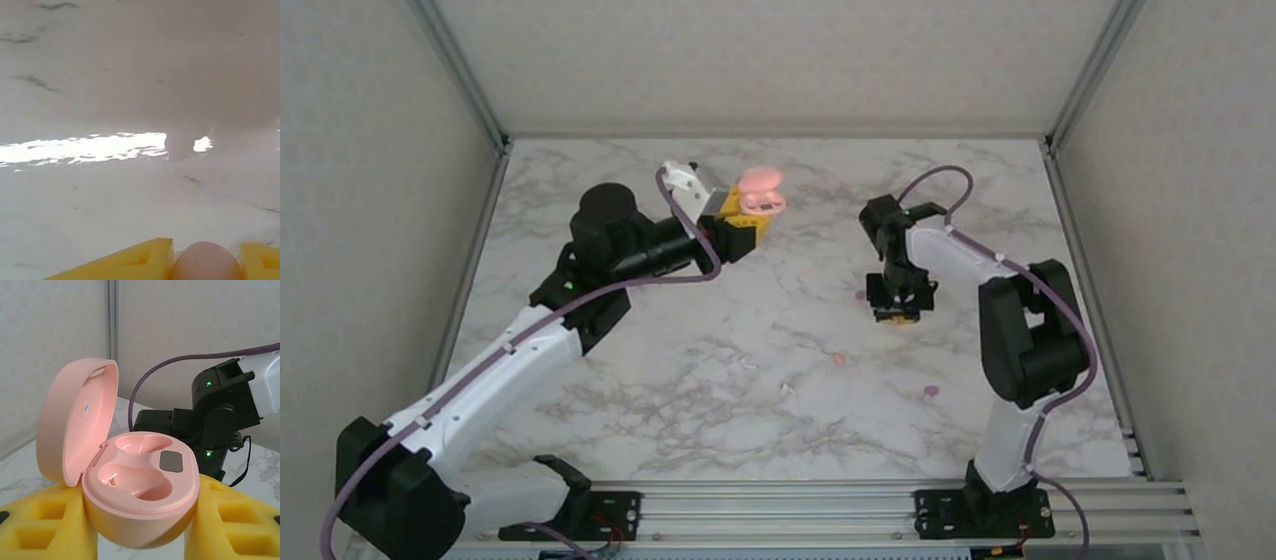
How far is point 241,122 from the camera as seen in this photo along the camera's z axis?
112mm

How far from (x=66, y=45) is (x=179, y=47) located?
29 mm

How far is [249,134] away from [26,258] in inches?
3.33

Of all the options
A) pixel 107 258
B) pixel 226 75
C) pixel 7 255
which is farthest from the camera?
pixel 7 255

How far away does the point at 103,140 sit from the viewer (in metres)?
0.119

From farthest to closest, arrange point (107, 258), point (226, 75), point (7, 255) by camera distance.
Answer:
point (7, 255)
point (226, 75)
point (107, 258)

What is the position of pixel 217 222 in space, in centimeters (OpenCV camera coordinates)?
(2.5, 2.7, 13.2)

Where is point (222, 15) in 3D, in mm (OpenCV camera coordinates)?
(20, -31, 97)

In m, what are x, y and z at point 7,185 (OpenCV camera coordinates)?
(-0.038, 0.013, 0.129)

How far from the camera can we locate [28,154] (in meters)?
0.123

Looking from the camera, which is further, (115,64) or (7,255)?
(7,255)

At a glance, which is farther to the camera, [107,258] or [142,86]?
[142,86]

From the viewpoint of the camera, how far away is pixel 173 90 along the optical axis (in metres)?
0.109

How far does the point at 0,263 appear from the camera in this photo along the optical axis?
0.146 meters

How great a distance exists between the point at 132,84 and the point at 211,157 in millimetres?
32

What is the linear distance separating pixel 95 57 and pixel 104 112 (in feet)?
0.052

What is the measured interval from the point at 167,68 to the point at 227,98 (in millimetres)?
18

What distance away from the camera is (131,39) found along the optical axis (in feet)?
0.335

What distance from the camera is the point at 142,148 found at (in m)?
0.119

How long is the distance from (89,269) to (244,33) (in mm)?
64

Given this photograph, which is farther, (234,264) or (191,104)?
(191,104)

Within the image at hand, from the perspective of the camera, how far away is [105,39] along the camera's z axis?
0.337ft

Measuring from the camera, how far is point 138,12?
0.323ft
